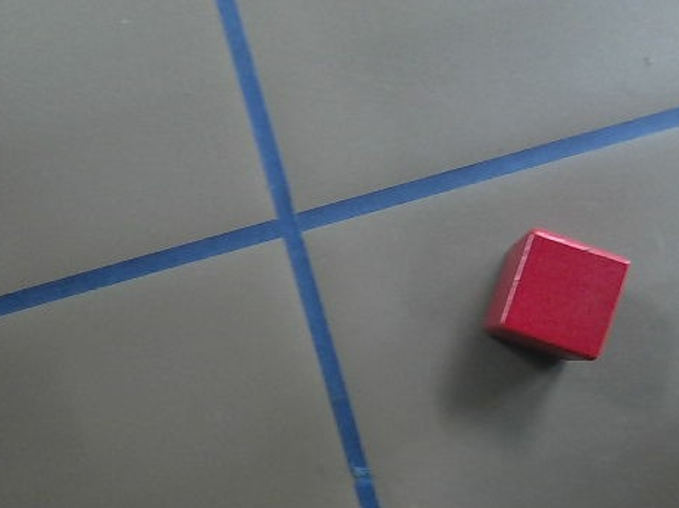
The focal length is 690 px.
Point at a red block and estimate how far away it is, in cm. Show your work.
Pixel: (558, 289)
Opposite edges: (539, 348), (574, 241)
Size in pixels = sqrt((574 - 539)^2 + (348 - 241)^2) = 113 px
Real size: about 5.1 cm
Depth = focal length * real size / size in pixels = 690 * 5.1 / 113 = 31.1 cm
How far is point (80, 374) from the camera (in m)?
0.346
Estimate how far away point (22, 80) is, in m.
0.344
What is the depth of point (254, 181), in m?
0.351
